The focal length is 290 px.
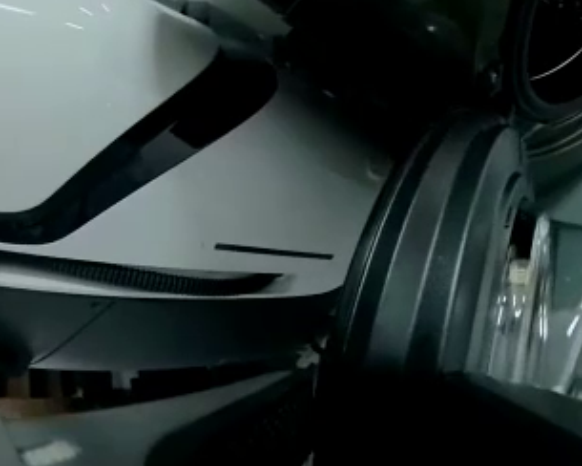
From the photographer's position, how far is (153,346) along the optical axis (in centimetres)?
55.2

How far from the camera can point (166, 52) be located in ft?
1.06

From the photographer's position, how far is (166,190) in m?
0.37

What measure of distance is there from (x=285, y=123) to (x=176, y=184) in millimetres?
172

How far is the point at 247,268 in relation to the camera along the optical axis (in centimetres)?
49.8

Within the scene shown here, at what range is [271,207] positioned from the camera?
452 millimetres

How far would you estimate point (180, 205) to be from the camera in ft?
1.27

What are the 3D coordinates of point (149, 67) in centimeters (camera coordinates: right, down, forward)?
(-17.3, -18.6, 31.5)

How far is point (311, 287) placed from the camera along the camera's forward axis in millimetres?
605

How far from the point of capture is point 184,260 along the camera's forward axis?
43.8cm

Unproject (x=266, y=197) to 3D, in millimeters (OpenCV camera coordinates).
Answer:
(-37, -52, 440)

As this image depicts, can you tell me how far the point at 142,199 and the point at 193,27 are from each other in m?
0.25

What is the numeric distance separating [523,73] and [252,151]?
0.34m

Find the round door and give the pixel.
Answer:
[445,249]

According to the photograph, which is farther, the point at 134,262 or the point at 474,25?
the point at 134,262

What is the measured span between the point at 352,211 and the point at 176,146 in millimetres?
318

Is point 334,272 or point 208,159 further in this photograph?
point 334,272

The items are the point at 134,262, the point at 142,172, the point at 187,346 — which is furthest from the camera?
the point at 187,346
